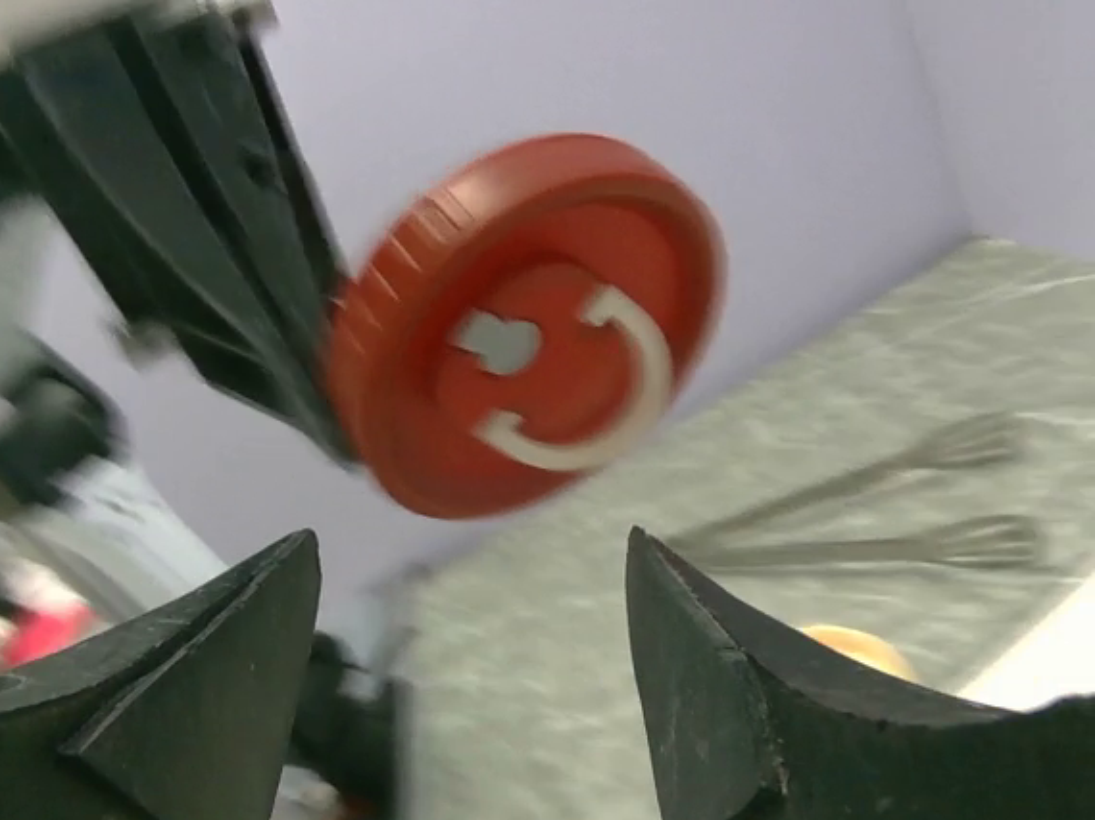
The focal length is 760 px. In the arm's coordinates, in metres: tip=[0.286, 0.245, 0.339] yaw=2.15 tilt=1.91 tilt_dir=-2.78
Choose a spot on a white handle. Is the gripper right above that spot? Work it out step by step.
White handle: pixel (609, 306)
Spot straight below the gripper: below the picture
Gap right in the picture ≈ 0.045 m
Gap up in the picture ≈ 0.071 m
Picture right, in the arm's axes = (cos(yaw), sin(yaw)) = (cos(2.15), sin(2.15)) = (-0.547, 0.837)
Picture up, in the arm's axes = (-sin(yaw), cos(yaw)) = (-0.837, -0.547)
Move = gap right × picture right + gap up × picture up = 0.045 × (-0.547, 0.837) + 0.071 × (-0.837, -0.547) = (-0.084, -0.001) m
Goal = tip + move = (0.286, 0.245) + (-0.084, -0.001) = (0.202, 0.244) m
Distance to move = √((-0.084)² + (-0.001)²) = 0.084 m
Lined up (within 0.02 m)? 0.084 ≥ 0.02, so no
